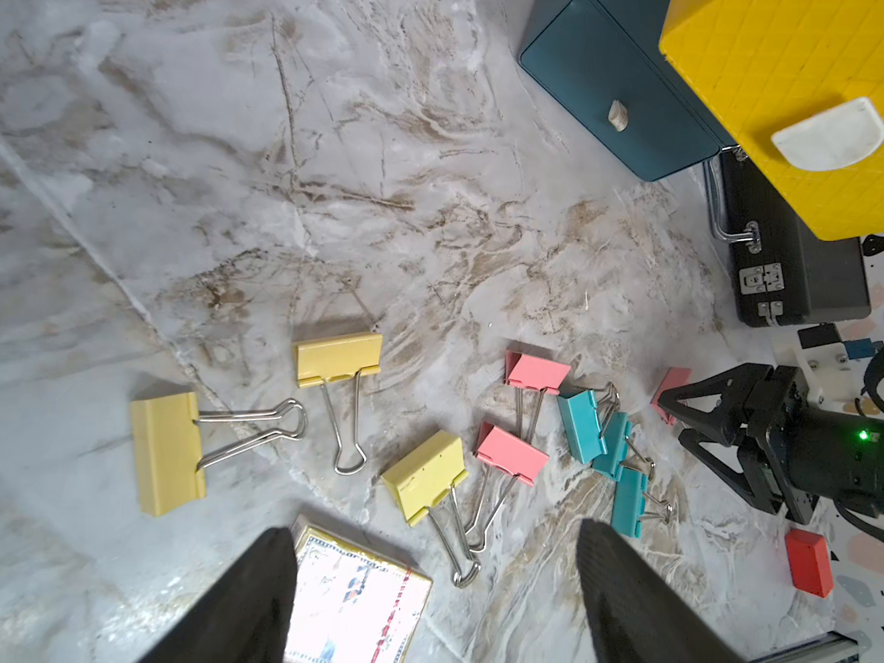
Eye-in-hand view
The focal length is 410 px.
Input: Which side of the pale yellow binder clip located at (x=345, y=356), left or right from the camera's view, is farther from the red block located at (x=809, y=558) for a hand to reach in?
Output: left
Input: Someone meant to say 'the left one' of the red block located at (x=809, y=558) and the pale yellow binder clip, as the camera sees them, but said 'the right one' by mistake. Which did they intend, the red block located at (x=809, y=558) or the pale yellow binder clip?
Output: the pale yellow binder clip
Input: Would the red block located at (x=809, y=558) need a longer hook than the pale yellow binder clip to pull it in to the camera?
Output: yes
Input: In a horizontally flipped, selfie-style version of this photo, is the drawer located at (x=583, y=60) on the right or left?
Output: left
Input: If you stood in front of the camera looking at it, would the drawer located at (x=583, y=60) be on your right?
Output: no
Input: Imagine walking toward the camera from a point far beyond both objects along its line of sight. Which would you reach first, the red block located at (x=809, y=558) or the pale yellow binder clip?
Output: the red block
